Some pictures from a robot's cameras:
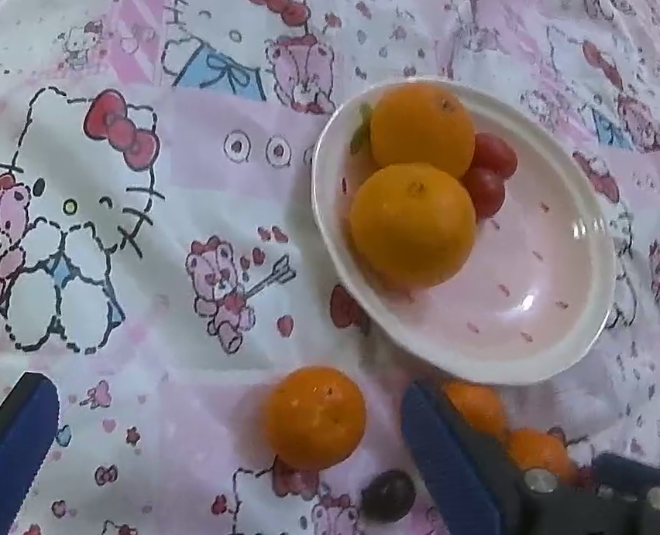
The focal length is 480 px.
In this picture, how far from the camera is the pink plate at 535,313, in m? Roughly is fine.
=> 0.26
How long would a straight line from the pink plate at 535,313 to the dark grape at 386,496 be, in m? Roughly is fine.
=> 0.13
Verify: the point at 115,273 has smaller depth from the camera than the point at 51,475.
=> Nope.
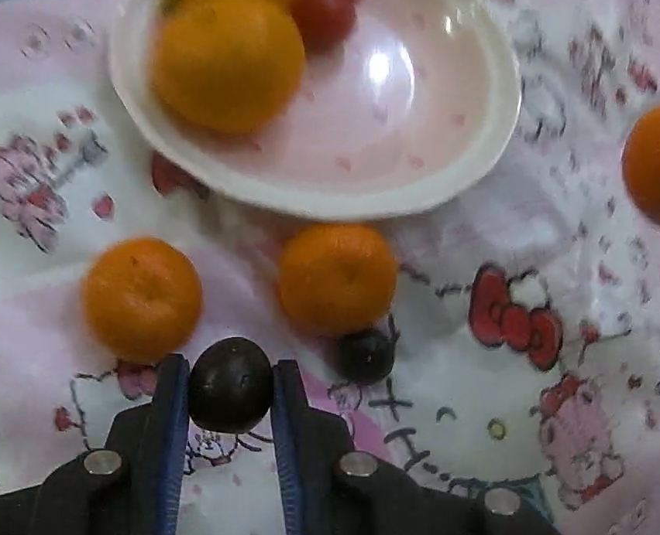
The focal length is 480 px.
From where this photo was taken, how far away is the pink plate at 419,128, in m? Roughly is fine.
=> 0.22
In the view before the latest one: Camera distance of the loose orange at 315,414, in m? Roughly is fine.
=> 0.18
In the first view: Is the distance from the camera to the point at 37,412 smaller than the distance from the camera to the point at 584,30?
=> Yep.
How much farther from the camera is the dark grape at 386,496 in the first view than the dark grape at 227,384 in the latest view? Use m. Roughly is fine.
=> 0.09
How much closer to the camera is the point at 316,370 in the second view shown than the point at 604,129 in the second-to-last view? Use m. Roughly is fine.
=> 0.16
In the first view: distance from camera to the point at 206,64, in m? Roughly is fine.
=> 0.25
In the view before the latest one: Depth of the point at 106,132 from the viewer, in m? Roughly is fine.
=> 0.20
